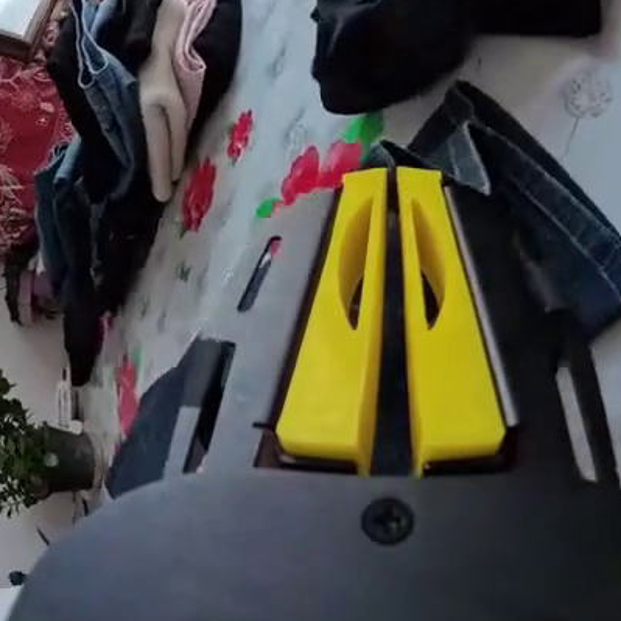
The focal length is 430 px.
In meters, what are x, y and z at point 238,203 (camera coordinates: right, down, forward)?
(-0.114, -0.162, 0.664)

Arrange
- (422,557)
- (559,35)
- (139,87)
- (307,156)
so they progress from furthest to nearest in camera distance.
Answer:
(139,87), (307,156), (559,35), (422,557)

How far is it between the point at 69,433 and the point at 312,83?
4.423ft

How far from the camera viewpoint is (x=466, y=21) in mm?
275

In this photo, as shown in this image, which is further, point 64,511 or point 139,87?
point 64,511

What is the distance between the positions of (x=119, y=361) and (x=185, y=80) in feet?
2.627

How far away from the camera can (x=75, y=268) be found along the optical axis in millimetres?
1044

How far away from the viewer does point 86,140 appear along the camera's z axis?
2.559 ft

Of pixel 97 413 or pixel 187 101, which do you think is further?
pixel 97 413

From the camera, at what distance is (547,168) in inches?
10.45

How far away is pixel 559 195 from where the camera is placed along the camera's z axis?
0.846 feet

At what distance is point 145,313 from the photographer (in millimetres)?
1019

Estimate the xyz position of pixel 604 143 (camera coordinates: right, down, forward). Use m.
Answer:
(0.198, -0.102, 0.234)

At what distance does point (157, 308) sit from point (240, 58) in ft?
1.809

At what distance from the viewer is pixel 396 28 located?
0.286 metres

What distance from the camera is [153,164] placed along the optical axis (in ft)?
2.736

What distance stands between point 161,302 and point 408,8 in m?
0.800

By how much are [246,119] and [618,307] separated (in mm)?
626

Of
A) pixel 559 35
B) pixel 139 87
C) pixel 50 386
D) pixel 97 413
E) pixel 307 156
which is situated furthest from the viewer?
pixel 50 386

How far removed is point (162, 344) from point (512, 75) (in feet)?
2.676

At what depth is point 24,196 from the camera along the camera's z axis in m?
1.392

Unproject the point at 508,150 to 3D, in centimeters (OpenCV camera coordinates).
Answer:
(14.7, -11.4, 28.5)

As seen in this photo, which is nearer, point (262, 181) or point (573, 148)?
point (573, 148)
